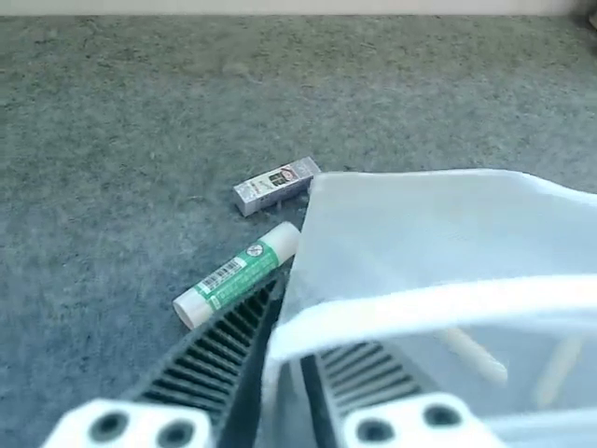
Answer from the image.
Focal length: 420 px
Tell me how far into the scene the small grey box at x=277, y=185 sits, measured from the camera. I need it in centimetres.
Roughly 27.2 cm.
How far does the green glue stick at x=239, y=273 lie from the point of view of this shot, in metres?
Roughly 0.230 m.
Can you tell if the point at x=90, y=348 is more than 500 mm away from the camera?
No.
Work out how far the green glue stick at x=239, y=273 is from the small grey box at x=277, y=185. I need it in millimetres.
Roughly 70 mm.
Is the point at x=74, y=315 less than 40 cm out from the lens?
Yes.
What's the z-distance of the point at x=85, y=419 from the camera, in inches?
Roughly 2.9 in.
